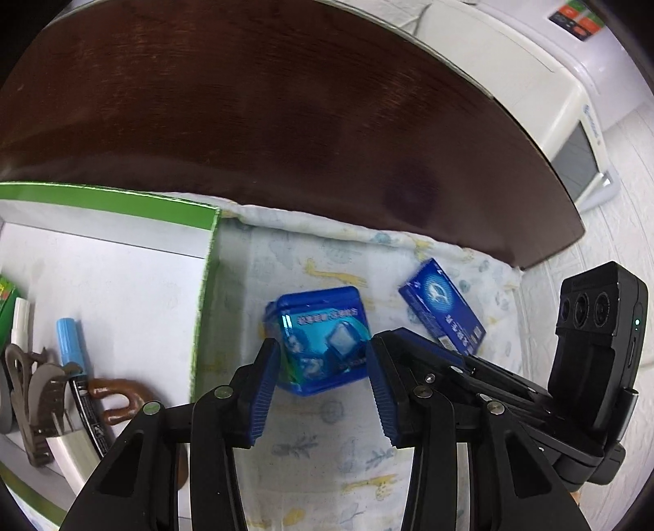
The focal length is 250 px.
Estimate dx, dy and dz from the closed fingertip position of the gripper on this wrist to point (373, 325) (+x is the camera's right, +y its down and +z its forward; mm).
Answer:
(36, 0, 49)

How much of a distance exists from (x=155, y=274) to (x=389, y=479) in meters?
0.220

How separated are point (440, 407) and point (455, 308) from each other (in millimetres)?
163

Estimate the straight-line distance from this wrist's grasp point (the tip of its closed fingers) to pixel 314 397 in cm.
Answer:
4.4

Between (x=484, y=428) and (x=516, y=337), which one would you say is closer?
(x=484, y=428)

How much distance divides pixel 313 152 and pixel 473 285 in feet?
0.733

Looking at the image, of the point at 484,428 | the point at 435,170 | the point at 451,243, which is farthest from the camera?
the point at 451,243

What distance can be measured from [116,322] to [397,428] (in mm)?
153

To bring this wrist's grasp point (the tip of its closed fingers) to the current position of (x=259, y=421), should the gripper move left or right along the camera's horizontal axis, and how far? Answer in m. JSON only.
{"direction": "left", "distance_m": 0.022}

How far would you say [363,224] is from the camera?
203mm

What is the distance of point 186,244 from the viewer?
0.142 meters

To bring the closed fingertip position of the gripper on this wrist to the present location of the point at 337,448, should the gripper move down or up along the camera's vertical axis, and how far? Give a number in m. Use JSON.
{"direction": "down", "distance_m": 0.078}

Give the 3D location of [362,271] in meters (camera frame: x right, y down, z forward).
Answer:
(0.029, -0.005, 0.190)

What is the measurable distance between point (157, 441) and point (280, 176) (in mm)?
155

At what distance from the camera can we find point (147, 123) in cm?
9.6

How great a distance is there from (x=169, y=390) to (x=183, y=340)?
3.1 centimetres

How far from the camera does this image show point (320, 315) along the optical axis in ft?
0.409

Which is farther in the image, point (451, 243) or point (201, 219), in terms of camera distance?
point (451, 243)

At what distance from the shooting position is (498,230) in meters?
0.218

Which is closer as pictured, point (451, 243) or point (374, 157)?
point (374, 157)

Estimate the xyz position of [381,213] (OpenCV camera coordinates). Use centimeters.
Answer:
(4.5, -5.1, 19.0)

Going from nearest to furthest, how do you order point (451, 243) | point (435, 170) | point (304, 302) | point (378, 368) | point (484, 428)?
point (484, 428) < point (378, 368) < point (304, 302) < point (435, 170) < point (451, 243)

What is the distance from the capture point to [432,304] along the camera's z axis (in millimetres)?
196

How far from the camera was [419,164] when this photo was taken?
141 mm

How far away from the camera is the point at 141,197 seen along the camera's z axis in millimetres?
111

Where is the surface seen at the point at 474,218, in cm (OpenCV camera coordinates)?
(13.8, -5.5, 19.8)

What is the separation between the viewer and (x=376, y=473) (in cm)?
14.2
